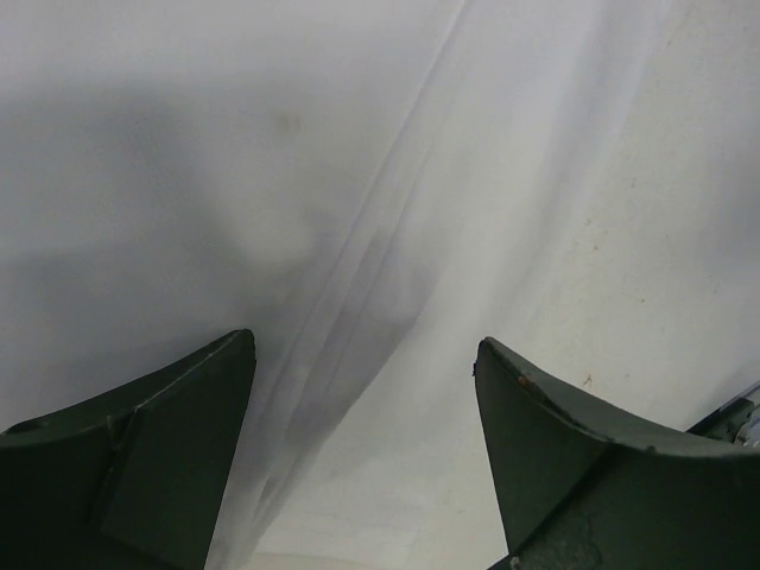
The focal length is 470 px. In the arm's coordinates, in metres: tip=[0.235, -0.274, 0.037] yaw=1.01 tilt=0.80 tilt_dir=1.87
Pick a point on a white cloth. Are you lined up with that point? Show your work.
White cloth: pixel (381, 184)
Where the gripper would land if lowered straight down: (330, 323)
Error right in the picture ≈ 0.021 m
Error up in the picture ≈ 0.047 m
Picture right, in the arm's axes = (cos(yaw), sin(yaw)) = (cos(1.01), sin(1.01)) = (0.532, 0.847)
Picture up, in the arm's axes = (-sin(yaw), cos(yaw)) = (-0.847, 0.532)
Move = error right × picture right + error up × picture up = 0.021 × (0.532, 0.847) + 0.047 × (-0.847, 0.532) = (-0.029, 0.043) m
New position = tip + move = (0.235, -0.274) + (-0.029, 0.043) = (0.206, -0.231) m
Length of the move = √((-0.029)² + 0.043²) = 0.052 m
Lined up (within 0.02 m)? 0.052 ≥ 0.02, so no
